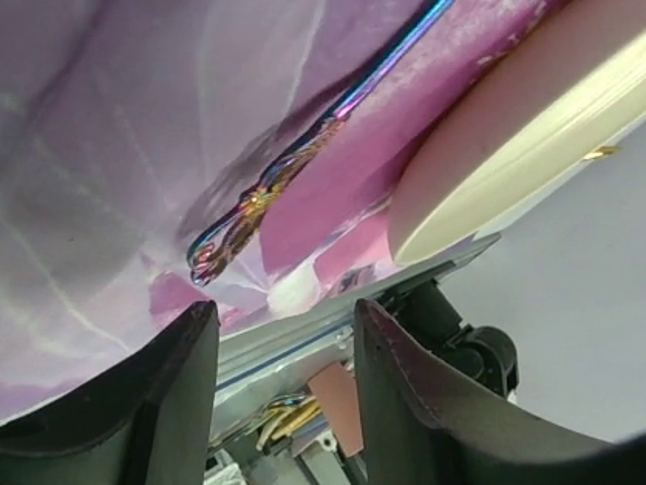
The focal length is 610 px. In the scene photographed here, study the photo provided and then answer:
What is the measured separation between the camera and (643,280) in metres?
0.877

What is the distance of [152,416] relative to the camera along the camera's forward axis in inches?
3.03

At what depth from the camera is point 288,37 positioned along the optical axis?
106 mm

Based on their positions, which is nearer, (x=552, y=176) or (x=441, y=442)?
(x=441, y=442)

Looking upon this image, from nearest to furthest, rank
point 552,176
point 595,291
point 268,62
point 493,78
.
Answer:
point 268,62 → point 493,78 → point 552,176 → point 595,291

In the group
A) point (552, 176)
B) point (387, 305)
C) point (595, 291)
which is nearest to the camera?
point (552, 176)

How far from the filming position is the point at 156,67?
90mm

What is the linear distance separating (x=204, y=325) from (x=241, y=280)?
0.105m

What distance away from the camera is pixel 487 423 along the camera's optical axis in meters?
0.074

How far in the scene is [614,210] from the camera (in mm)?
881

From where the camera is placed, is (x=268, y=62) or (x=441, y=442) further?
(x=268, y=62)

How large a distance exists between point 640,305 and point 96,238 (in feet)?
2.991

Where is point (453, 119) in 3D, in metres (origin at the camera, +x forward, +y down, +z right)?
(0.195, -0.039, 0.041)

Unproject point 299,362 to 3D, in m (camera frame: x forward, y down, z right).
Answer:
(0.619, 0.122, -0.025)

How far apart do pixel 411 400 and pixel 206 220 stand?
0.087 m

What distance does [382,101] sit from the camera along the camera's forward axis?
15.9 cm

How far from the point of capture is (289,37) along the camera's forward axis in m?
0.107

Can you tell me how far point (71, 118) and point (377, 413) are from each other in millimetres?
67

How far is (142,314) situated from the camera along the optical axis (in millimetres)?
188

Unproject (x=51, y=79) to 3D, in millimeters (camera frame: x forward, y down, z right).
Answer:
(79, -22, -37)

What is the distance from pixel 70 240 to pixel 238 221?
54 mm

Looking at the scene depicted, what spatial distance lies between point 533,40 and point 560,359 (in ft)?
2.825

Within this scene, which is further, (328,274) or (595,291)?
(595,291)
